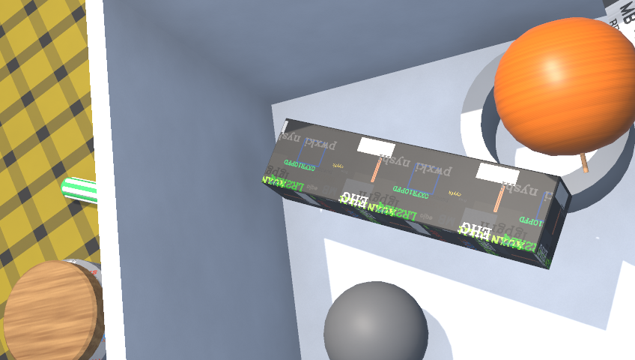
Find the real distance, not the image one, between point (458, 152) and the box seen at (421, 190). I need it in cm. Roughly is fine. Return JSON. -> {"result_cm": 9}
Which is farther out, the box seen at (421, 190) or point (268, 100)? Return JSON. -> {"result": "point (268, 100)"}
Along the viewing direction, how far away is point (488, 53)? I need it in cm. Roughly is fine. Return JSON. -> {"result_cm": 62}
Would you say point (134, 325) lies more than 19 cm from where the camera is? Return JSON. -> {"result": true}
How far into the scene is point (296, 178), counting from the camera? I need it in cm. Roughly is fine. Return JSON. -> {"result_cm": 57}
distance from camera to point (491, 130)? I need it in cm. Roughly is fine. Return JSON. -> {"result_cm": 59}
